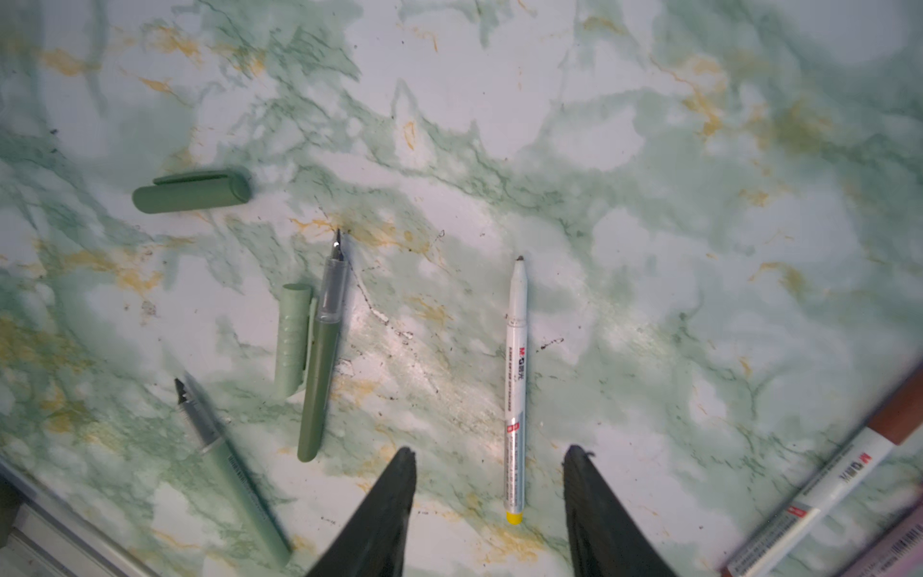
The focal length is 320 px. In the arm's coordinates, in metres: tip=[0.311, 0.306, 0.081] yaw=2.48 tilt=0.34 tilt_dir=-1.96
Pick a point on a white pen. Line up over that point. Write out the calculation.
White pen: at (517, 329)
Where the gripper would land: (497, 364)
Error right in the image ≈ 0.010 m
Error up in the image ≈ 0.020 m
Image right, in the arm's axes = (cos(yaw), sin(yaw)) = (cos(2.48), sin(2.48)) = (-0.789, 0.614)
Image up, in the arm's axes = (-sin(yaw), cos(yaw)) = (-0.614, -0.789)
Move = error right · image right + error up · image up = 0.010 · (-0.789, 0.614) + 0.020 · (-0.614, -0.789) = (-0.020, -0.010) m
Goal = tip + move = (0.311, 0.306) + (-0.020, -0.010) = (0.291, 0.296) m
Distance to move = √((-0.020)² + (-0.010)²) = 0.022 m
Lined up to begin with (within 0.02 m)? 0.022 ≥ 0.02, so no
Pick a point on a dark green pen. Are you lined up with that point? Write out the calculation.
Dark green pen: at (328, 319)
Where the gripper would land: (497, 364)
Error right in the image ≈ -0.087 m
Error up in the image ≈ 0.022 m
Image right, in the arm's axes = (cos(yaw), sin(yaw)) = (cos(2.48), sin(2.48)) = (-0.789, 0.614)
Image up, in the arm's axes = (-sin(yaw), cos(yaw)) = (-0.614, -0.789)
Move = error right · image right + error up · image up = -0.087 · (-0.789, 0.614) + 0.022 · (-0.614, -0.789) = (0.055, -0.071) m
Goal = tip + move = (0.311, 0.306) + (0.055, -0.071) = (0.366, 0.235) m
Distance to move = √(0.055² + (-0.071)²) = 0.090 m
Lined up (within 0.02 m)? 0.090 ≥ 0.02, so no
